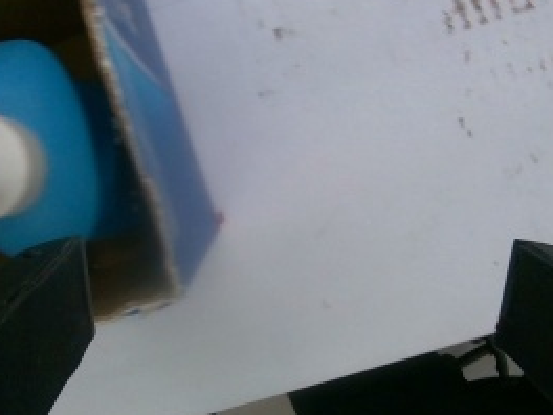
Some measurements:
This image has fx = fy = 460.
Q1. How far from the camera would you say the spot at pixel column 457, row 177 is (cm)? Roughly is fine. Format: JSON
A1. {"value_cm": 34}

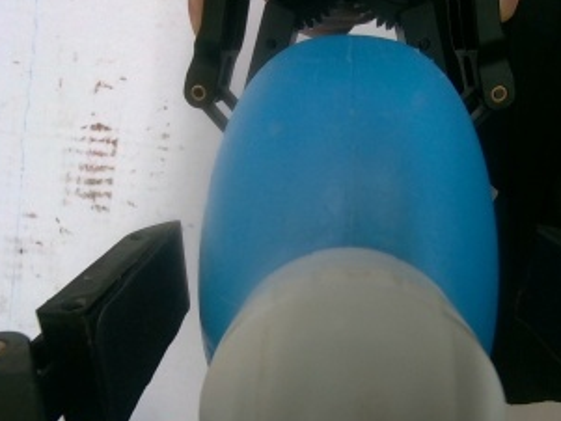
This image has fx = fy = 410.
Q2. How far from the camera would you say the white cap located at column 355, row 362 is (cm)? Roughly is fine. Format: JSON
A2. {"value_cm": 4}

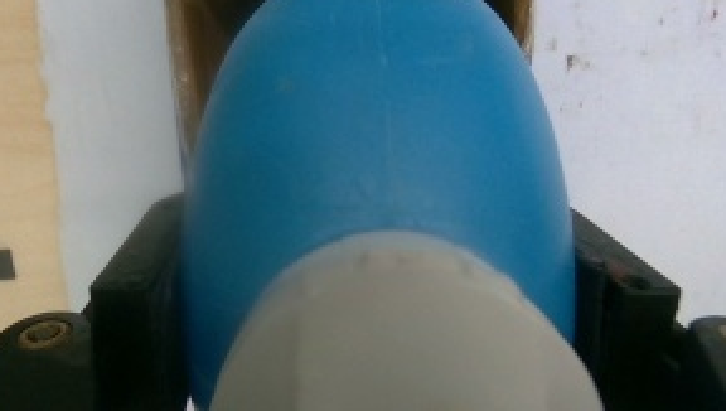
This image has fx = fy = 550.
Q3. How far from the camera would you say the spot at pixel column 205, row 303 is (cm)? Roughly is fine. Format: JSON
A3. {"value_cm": 7}

